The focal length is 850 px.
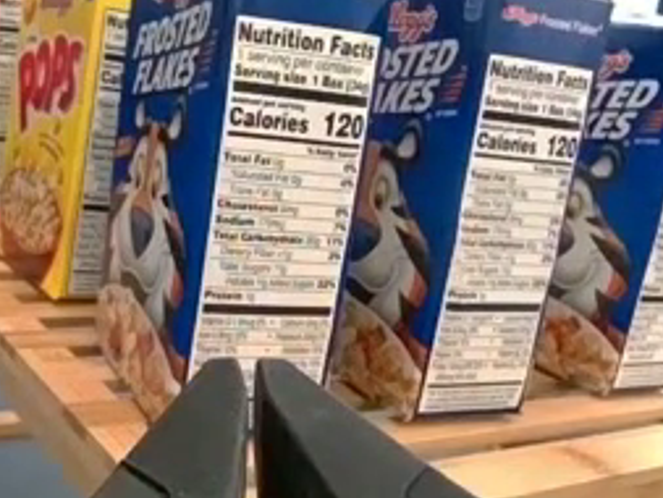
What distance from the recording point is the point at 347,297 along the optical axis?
0.26 meters

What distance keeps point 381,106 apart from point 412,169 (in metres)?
0.03

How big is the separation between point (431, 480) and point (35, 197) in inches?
9.68

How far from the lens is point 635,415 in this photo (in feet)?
0.96

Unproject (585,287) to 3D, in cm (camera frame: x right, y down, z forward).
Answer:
(8.4, 1.3, 30.8)

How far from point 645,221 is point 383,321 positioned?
0.10 m

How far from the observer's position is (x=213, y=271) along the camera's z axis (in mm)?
192

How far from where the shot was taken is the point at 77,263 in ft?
0.91

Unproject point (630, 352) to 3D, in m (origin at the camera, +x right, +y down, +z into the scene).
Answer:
(0.097, 0.034, 0.303)

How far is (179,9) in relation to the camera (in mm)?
201

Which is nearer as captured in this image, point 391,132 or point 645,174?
point 391,132

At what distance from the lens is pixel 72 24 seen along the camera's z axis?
0.27 metres

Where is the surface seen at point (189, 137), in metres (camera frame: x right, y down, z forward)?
(-0.033, -0.026, 0.195)

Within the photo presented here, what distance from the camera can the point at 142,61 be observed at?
0.22m

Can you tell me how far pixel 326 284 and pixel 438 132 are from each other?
5.7 centimetres

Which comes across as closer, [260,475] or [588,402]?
[260,475]

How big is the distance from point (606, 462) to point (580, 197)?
9.8cm

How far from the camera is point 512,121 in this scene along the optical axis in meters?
0.23

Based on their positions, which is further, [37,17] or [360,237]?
[37,17]

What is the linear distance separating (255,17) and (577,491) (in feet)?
0.48

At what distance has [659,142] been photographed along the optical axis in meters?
0.29

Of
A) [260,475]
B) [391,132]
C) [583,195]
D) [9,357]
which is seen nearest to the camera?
[260,475]

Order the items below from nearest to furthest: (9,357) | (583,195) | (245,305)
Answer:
(245,305)
(9,357)
(583,195)
